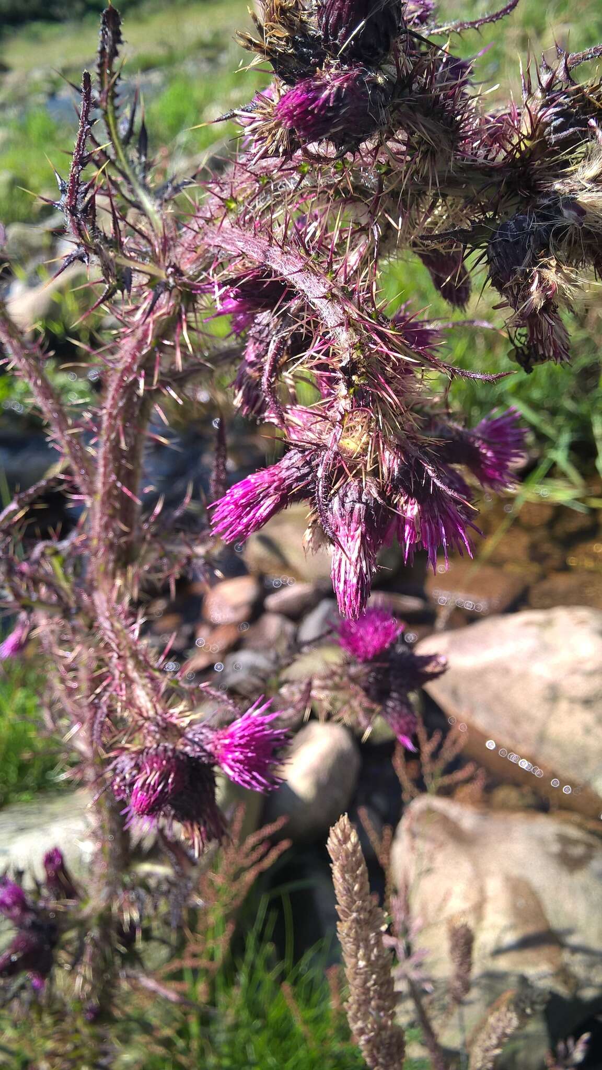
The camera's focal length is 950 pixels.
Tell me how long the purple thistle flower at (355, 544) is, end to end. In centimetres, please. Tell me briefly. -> 2.6 centimeters end to end.
